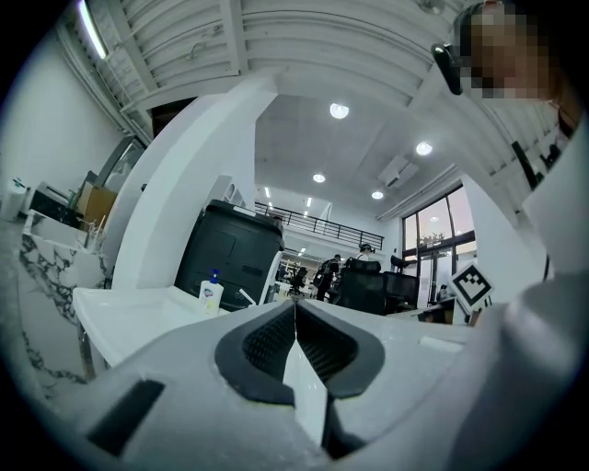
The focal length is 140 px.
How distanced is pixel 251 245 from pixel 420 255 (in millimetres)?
6774

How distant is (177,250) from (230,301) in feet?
1.283

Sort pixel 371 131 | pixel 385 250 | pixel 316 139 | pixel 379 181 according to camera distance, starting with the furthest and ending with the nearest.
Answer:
pixel 385 250, pixel 379 181, pixel 316 139, pixel 371 131

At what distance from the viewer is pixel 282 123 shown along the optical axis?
4351mm

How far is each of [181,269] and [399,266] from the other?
220.0cm

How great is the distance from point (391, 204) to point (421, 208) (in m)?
1.488

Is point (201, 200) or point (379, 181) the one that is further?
point (379, 181)

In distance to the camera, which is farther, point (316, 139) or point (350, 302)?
point (316, 139)

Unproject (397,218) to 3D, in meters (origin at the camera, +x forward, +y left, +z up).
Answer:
(6.183, -5.248, 0.692)

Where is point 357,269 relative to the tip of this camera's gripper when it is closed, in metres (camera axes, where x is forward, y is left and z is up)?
(1.377, -0.711, -0.375)

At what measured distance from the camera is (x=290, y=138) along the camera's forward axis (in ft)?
15.918

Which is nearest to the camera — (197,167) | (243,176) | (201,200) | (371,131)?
(197,167)

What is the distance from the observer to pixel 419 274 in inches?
173.87

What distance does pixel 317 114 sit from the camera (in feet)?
12.354

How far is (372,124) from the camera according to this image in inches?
135.90

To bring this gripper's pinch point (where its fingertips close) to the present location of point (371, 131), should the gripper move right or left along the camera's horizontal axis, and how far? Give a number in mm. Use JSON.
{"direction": "right", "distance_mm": 2522}

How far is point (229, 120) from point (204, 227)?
26.49 inches

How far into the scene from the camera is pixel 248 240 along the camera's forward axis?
0.785m

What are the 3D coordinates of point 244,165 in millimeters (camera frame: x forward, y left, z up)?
(2643, 1056, 1399)

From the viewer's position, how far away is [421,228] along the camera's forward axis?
4871 millimetres

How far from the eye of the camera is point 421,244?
185.23 inches

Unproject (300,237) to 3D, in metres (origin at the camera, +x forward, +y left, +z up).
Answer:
(6.527, -0.261, -0.278)

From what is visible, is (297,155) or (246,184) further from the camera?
(297,155)

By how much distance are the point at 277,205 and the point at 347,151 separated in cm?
412.7

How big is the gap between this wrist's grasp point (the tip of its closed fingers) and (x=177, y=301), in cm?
66.2

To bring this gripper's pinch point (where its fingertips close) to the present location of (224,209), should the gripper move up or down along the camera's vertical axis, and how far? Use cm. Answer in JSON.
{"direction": "up", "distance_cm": 18.2}

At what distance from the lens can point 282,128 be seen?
453.7 centimetres
